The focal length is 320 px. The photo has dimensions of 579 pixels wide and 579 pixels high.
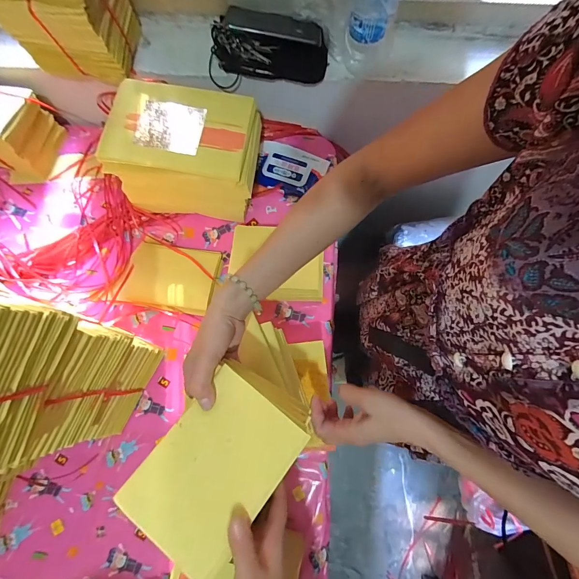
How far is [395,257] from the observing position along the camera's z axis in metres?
0.560

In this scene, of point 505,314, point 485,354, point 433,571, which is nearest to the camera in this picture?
point 505,314

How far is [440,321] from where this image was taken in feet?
1.030

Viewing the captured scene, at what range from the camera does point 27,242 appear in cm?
66.8

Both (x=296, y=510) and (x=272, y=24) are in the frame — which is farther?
(x=272, y=24)

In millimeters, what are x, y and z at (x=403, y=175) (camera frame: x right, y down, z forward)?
(112, -113, 317)

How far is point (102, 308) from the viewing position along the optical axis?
62.5 centimetres

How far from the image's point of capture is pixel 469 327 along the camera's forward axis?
27.2cm

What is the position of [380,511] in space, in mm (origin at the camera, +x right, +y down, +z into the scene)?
(343, 840, 1218)

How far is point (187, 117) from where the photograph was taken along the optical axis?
61.4 centimetres

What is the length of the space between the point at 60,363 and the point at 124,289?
0.844ft

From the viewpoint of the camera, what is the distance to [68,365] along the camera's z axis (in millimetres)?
381

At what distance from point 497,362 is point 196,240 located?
578 mm

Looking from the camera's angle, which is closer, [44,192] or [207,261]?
[207,261]

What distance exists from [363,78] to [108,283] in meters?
0.618

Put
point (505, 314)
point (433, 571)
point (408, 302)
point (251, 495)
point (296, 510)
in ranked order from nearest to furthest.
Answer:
point (505, 314) → point (251, 495) → point (408, 302) → point (296, 510) → point (433, 571)

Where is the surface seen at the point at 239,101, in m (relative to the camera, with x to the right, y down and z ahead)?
(-0.087, -0.327, 0.560)

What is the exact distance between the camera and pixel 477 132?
24.9 centimetres

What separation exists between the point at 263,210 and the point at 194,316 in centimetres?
26.1

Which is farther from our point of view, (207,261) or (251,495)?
(207,261)

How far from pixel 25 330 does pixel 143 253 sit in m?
0.349

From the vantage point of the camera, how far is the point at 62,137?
0.719m
